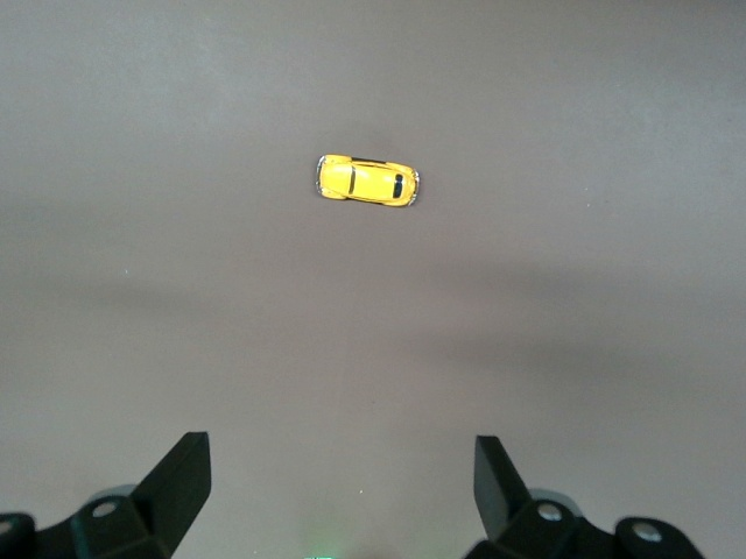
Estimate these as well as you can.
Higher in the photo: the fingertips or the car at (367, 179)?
the car at (367, 179)
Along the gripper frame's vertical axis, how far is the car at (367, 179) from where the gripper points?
up: 13.0 cm
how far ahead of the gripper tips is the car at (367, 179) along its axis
33.4 cm
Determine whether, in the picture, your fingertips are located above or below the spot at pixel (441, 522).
above
